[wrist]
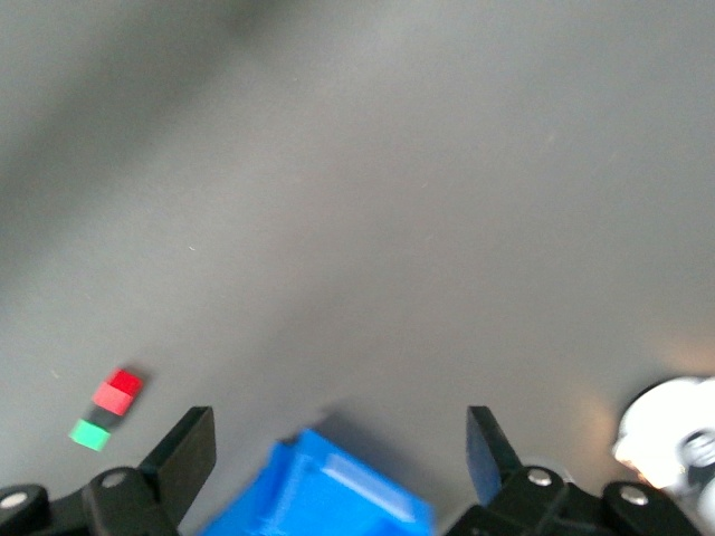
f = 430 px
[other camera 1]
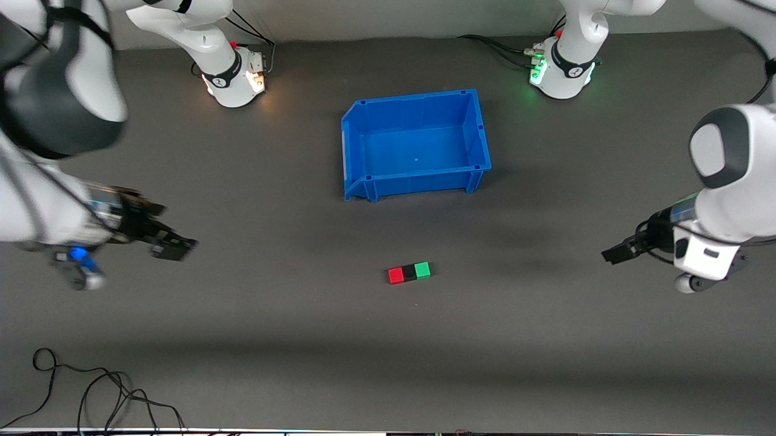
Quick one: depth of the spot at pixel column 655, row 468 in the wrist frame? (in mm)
Around 614 mm.
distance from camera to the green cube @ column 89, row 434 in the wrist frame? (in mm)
Around 576 mm.
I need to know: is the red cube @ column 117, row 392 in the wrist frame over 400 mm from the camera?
Yes.
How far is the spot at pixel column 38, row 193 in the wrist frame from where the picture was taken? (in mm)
Around 483 mm.
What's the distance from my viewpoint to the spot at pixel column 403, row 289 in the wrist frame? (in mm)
Around 566 mm.
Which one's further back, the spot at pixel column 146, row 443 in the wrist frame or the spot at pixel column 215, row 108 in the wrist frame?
The spot at pixel column 146, row 443 in the wrist frame.
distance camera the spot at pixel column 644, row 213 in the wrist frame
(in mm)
Around 563 mm.
